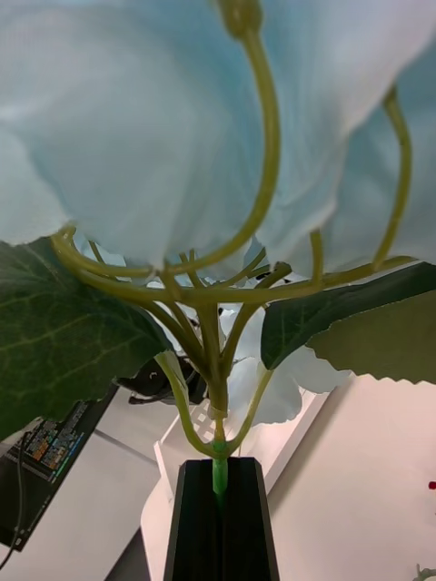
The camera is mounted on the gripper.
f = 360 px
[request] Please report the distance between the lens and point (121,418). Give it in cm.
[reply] Roughly 209.8cm.
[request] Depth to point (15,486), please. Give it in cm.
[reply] Roughly 153.0cm.
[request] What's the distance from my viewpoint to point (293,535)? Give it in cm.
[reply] Roughly 48.6cm.
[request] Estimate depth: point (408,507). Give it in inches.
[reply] Roughly 15.3in.
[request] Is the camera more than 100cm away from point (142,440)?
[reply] Yes.
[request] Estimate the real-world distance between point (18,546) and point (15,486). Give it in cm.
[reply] Roughly 27.2cm.
